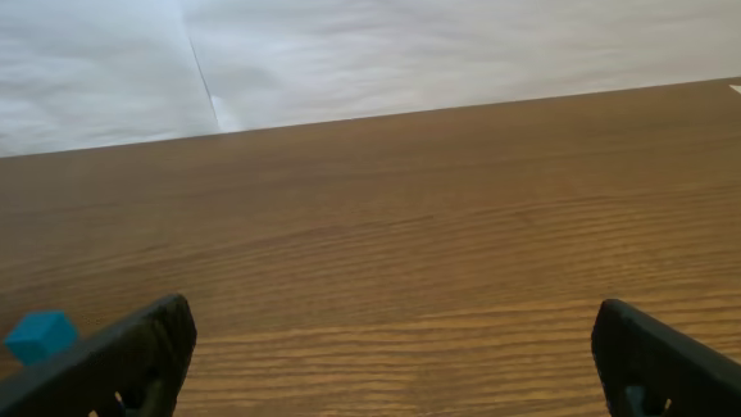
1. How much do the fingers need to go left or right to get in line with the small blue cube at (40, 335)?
left by 25.4 cm
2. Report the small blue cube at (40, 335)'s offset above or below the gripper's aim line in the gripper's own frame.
down by 15.9 cm
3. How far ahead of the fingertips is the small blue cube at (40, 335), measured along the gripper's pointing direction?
13.6 cm
